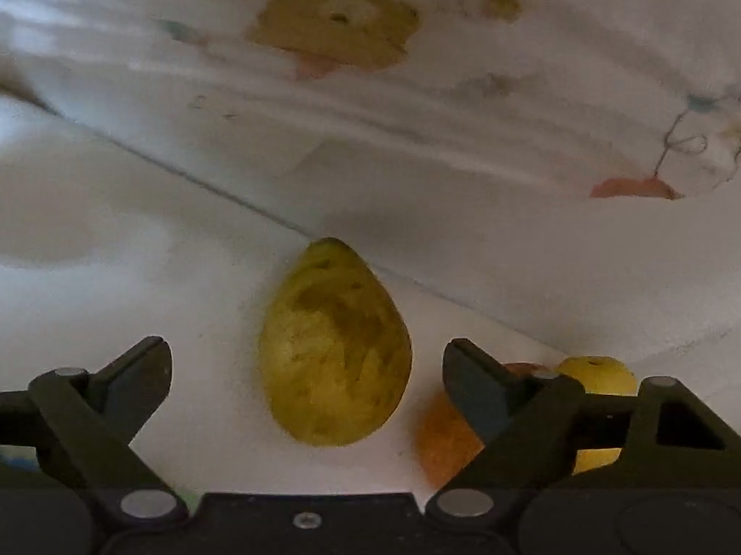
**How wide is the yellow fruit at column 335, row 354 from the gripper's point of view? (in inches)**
2.0

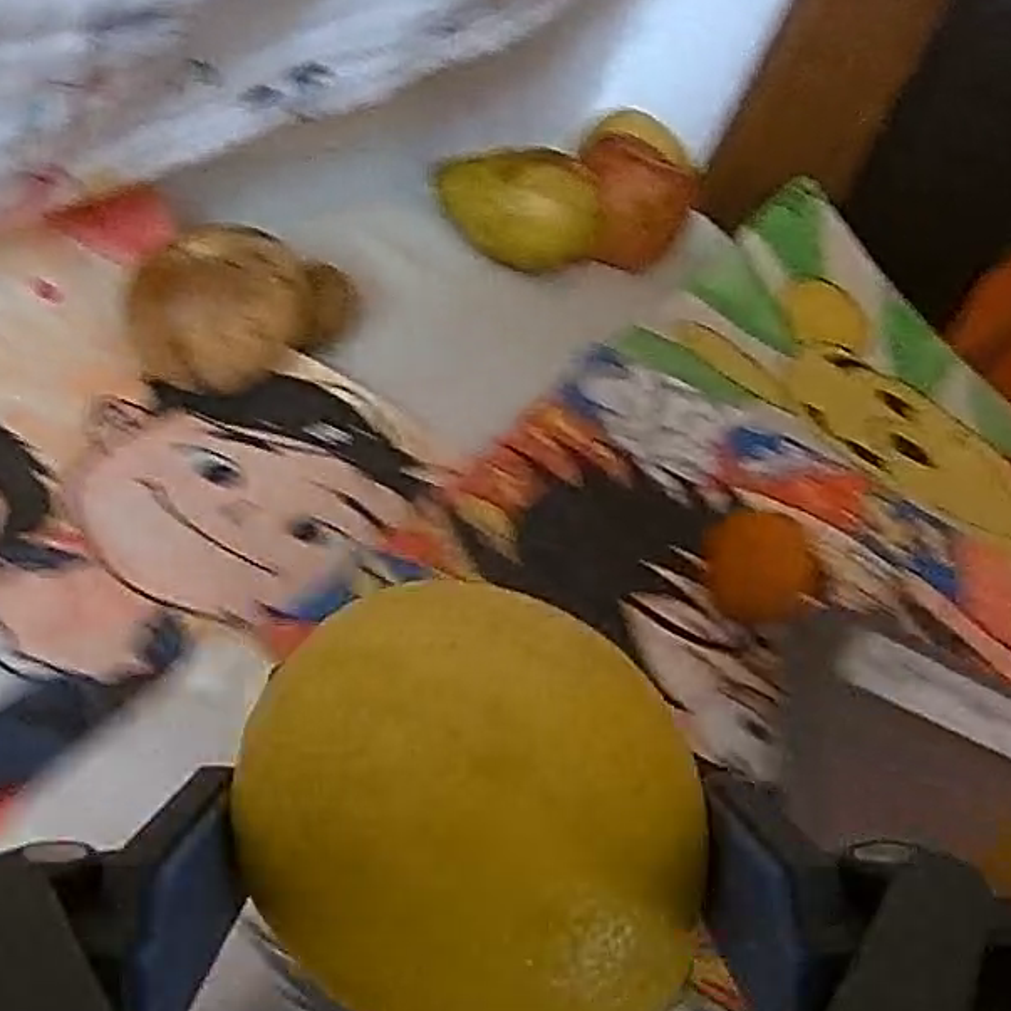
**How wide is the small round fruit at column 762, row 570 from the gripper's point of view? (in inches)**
1.3

